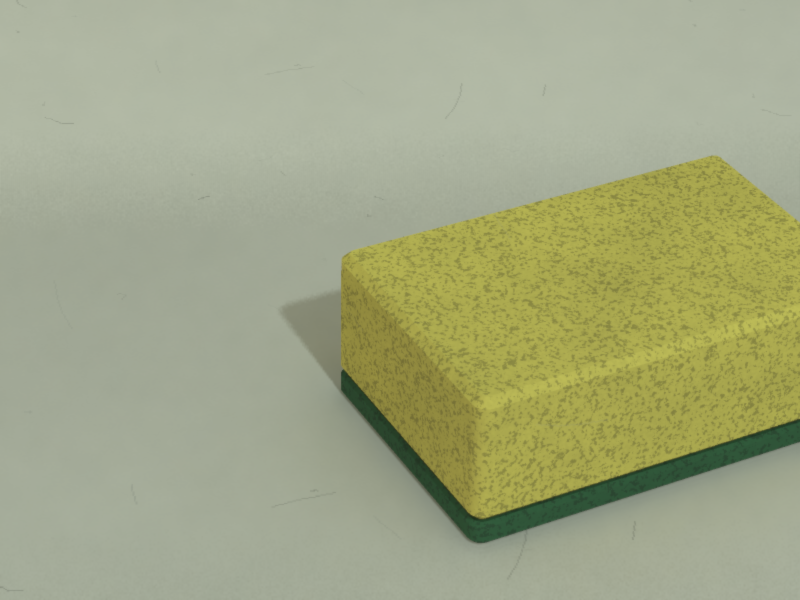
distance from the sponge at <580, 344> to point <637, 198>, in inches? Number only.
2.5
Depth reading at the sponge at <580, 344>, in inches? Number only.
22.3
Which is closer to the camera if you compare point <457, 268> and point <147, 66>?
point <457, 268>
